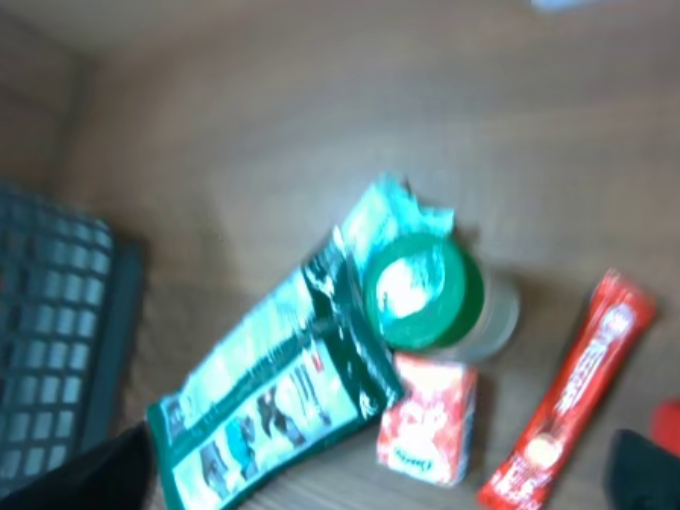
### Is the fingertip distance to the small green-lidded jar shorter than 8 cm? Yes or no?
No.

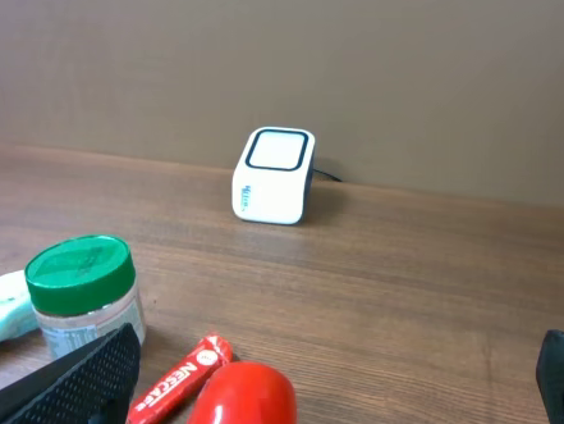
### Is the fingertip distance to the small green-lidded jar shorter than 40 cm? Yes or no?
Yes.

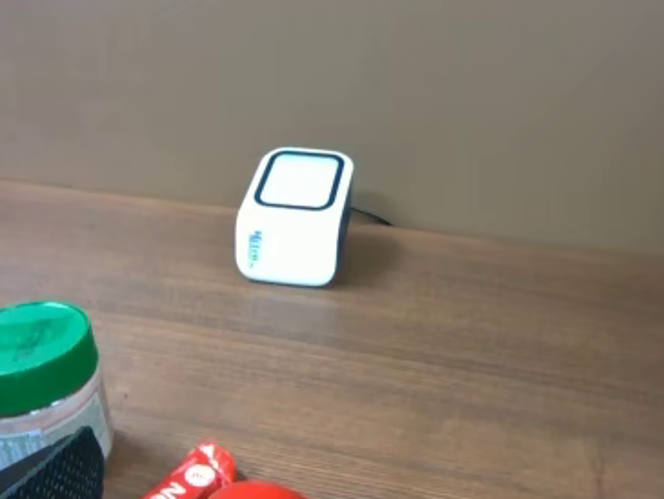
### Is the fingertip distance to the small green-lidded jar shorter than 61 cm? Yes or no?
Yes.

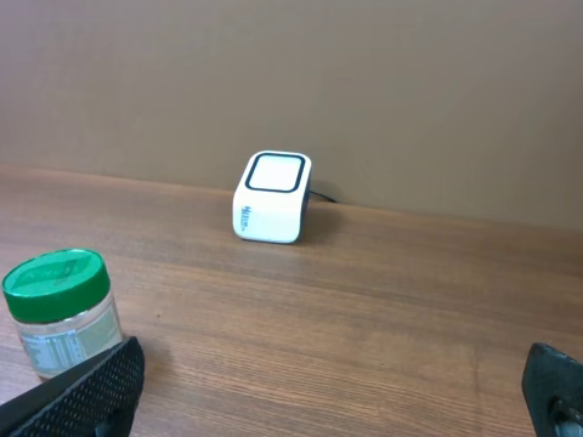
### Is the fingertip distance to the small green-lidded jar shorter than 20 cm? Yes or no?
No.

